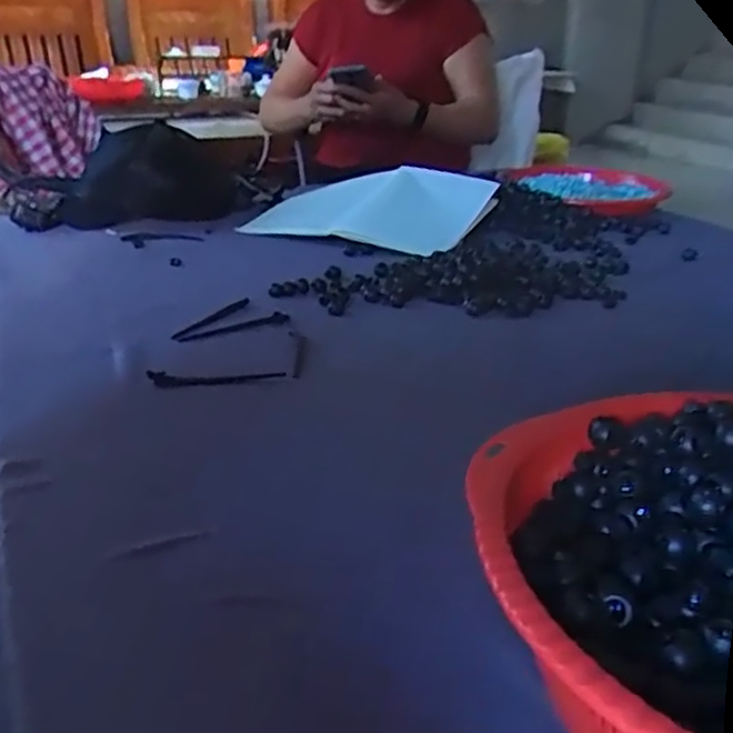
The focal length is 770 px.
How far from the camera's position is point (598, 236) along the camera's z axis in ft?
2.984

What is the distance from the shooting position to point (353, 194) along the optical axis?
106.1 centimetres

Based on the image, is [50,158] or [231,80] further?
[231,80]

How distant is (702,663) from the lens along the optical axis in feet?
0.815

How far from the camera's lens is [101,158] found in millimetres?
990

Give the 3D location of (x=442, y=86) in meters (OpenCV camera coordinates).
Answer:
(0.149, -0.548, 1.514)

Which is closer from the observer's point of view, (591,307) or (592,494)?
(592,494)

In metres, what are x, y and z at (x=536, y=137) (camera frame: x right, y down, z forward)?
(0.439, -0.590, 1.993)

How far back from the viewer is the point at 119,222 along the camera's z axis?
0.991 metres

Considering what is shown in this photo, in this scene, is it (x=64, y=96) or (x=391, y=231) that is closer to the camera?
(x=391, y=231)

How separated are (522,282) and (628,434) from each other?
427mm

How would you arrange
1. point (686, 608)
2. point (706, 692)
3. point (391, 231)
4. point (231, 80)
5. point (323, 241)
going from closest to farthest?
1. point (706, 692)
2. point (686, 608)
3. point (323, 241)
4. point (391, 231)
5. point (231, 80)

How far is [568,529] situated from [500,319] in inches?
16.73

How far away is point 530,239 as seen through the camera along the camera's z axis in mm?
934

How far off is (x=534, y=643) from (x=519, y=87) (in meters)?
1.750

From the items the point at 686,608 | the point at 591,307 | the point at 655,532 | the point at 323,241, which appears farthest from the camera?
the point at 323,241

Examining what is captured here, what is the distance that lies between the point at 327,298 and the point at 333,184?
1.298ft

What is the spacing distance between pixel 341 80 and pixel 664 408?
3.990 feet

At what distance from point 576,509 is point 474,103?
1.288 metres

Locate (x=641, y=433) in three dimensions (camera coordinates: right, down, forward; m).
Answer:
(0.124, 0.030, 0.348)

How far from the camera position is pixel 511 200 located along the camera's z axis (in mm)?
987

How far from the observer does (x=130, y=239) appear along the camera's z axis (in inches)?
37.19

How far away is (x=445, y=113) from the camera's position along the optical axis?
4.946 feet
